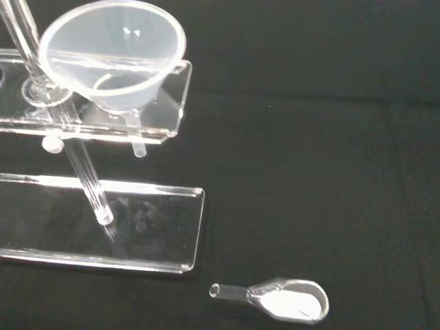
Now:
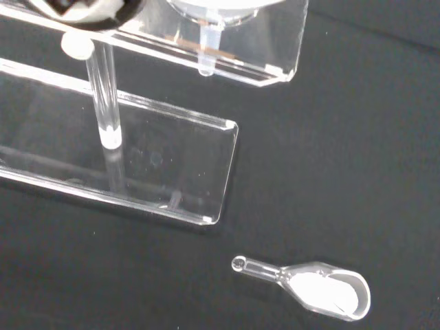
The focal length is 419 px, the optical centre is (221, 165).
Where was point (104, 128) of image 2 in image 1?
[95, 208]
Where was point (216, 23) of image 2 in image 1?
[127, 110]
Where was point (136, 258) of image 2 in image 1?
[132, 304]
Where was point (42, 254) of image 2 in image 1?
[60, 313]
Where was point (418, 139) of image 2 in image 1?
[354, 170]
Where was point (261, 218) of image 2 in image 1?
[230, 255]
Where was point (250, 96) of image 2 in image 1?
[211, 166]
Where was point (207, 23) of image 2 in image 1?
[121, 111]
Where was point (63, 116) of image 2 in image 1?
[68, 210]
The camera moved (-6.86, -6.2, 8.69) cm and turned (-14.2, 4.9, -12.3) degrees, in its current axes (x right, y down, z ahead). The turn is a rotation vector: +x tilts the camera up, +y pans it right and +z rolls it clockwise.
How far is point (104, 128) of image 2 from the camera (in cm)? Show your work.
Match in image 1: (95, 208)
Lens distortion: small
Corrected for the turn = (95, 208) rotated by (14.2, -4.9, 12.3) degrees = (58, 71)
Shift in y = 71 - 128 = -57 px
Pixels from centre = 71 - 165 = -94 px
Depth = (focal length · move down - pixels from centre · move ahead) / shift = (419 · (-6.2) - (-94) · 8.69) / (-57) = (-2597.8 - (-816.86)) / (-57) = -1780.94 / (-57) = 31.2 cm
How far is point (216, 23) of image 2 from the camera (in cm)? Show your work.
Match in image 1: (127, 110)
Lens distortion: small
Corrected for the turn = (127, 110) rotated by (14.2, -4.9, 12.3) degrees = (107, -29)
Shift in x = 107 - 216 = -109 px
Pixels from centre = 107 - 221 = -114 px
Depth = (focal length · move right - pixels from centre · move ahead) / shift = (419 · (-6.86) - (-114) · 8.69) / (-109) = (-2874.34 - (-990.66)) / (-109) = -1883.68 / (-109) = 17.3 cm
